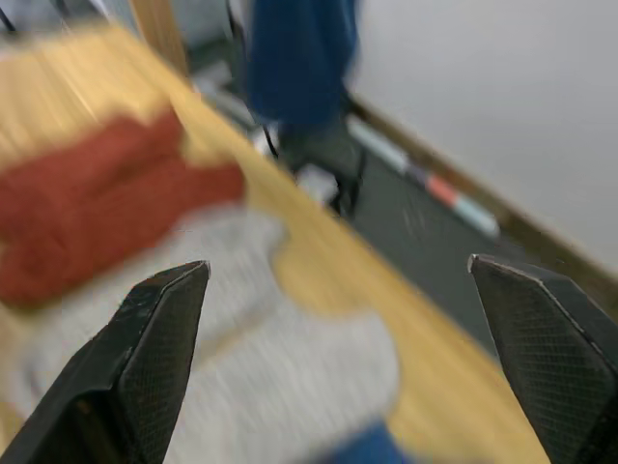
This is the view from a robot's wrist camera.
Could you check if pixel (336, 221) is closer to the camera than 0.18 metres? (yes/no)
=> No.
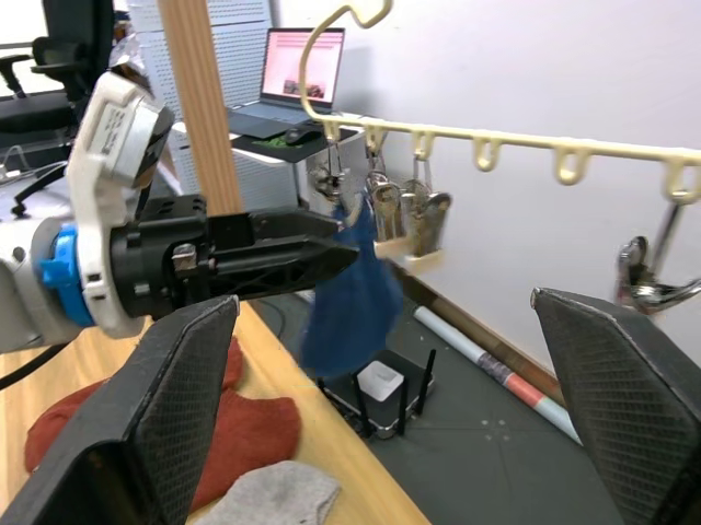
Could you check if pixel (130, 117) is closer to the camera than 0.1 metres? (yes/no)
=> No.
